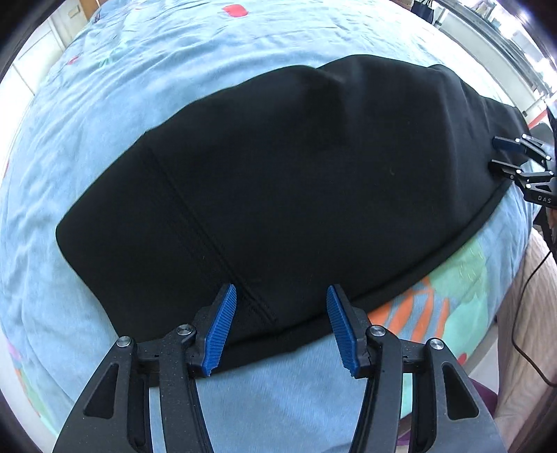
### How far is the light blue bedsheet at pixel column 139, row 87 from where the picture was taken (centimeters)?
18.6 cm

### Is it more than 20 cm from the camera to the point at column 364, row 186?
no

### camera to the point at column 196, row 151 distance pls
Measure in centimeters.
13.8 cm

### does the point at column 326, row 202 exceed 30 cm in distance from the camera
no

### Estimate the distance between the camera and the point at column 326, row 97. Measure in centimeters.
14.3 cm

